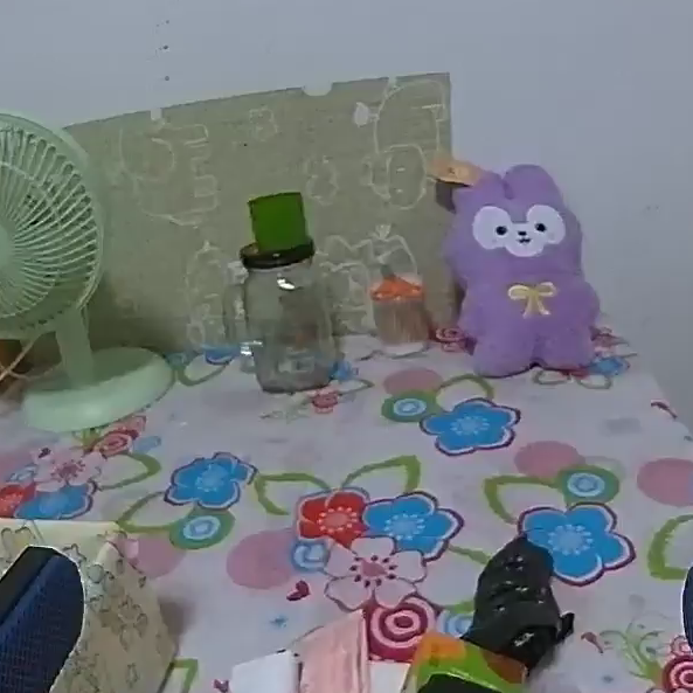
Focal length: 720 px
### Is the pink packet or is the purple plush the farther one from the camera?
The purple plush.

### Before I do anything, I need to know how wide the purple plush is. Answer in inches.
4.7 in.

